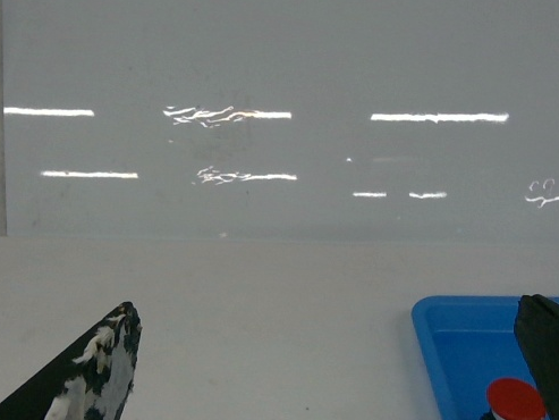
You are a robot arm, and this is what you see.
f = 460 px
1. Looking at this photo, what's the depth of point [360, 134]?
0.636 m
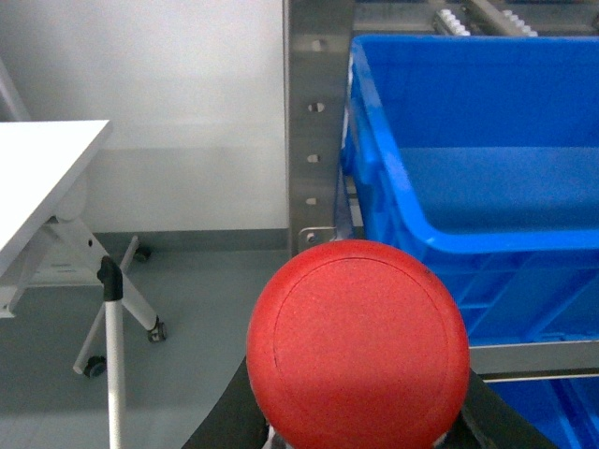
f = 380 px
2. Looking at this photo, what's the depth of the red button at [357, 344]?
0.061 m
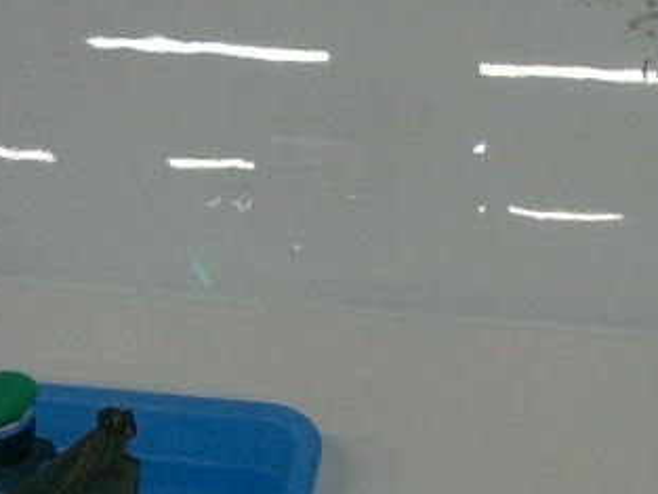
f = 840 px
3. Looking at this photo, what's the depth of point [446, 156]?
0.616 m
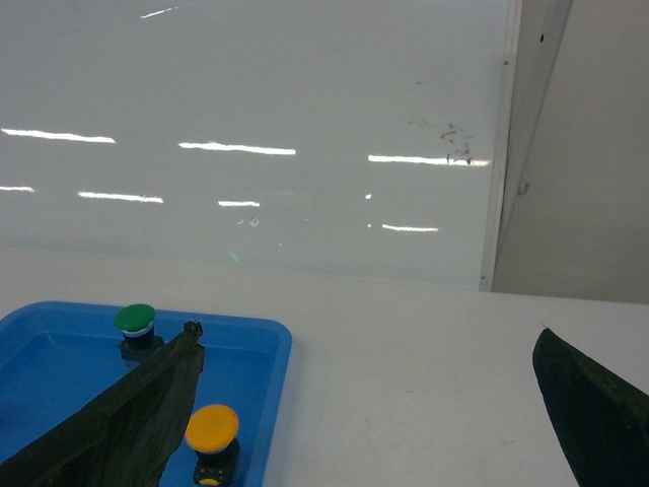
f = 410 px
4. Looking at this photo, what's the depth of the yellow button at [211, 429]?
0.300 m
